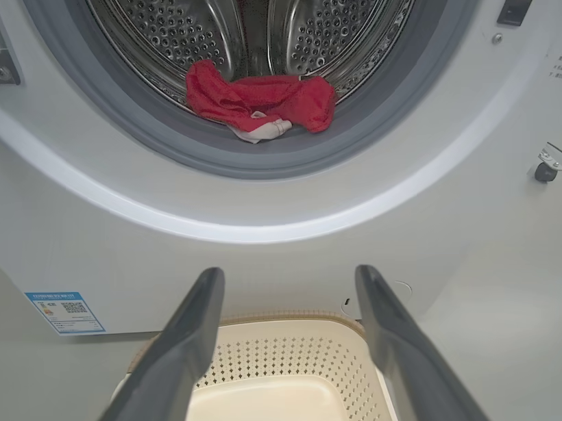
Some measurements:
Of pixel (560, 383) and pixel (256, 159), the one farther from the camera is pixel (560, 383).
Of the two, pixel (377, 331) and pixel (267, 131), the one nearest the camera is pixel (377, 331).
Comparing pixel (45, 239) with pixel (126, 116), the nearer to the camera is pixel (126, 116).
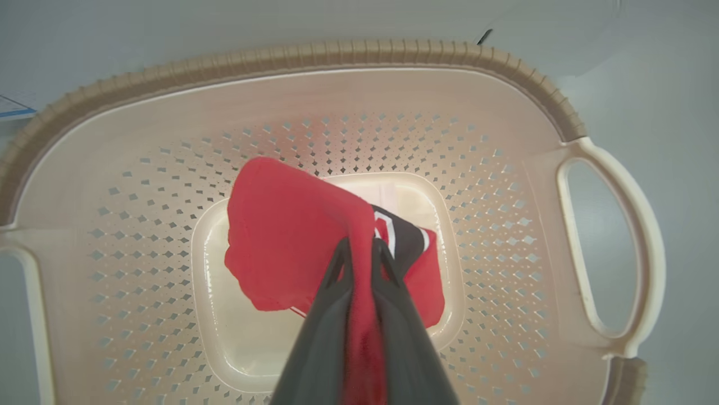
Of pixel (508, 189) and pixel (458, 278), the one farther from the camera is pixel (458, 278).
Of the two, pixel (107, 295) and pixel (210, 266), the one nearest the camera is pixel (107, 295).
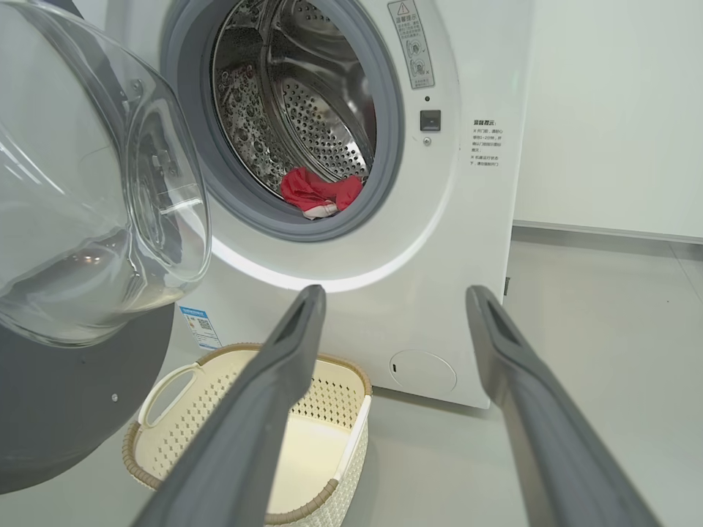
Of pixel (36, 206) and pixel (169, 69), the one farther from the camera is pixel (169, 69).
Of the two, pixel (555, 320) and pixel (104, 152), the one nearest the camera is pixel (104, 152).
